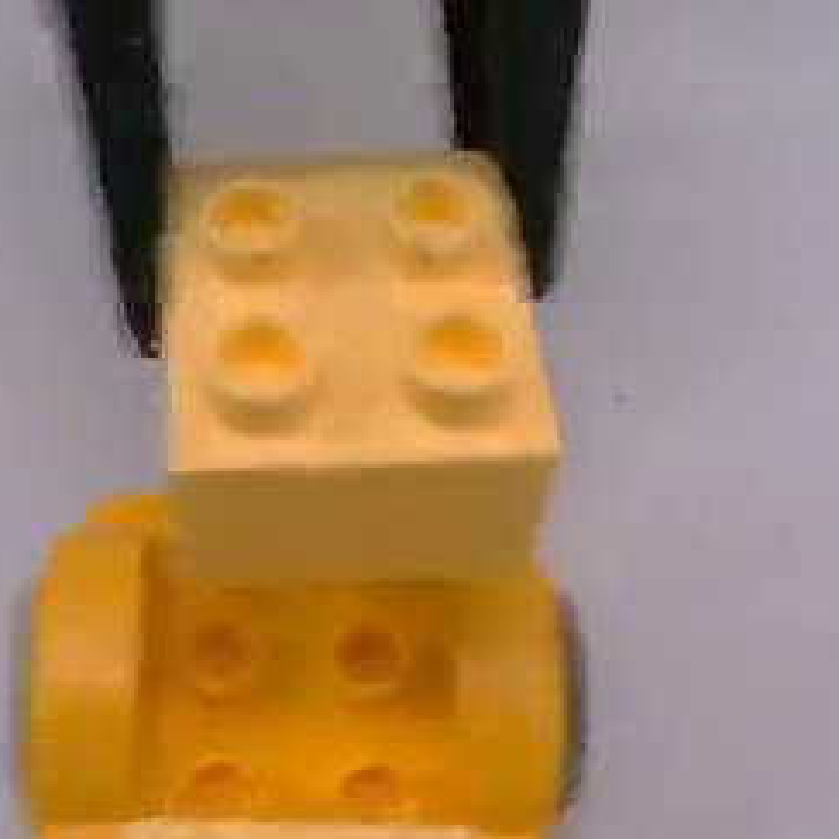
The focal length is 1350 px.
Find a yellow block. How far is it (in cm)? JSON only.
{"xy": [362, 414], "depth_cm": 11.1}
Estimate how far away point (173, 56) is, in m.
0.247
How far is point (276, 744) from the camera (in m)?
0.141
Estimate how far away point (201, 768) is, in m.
0.140
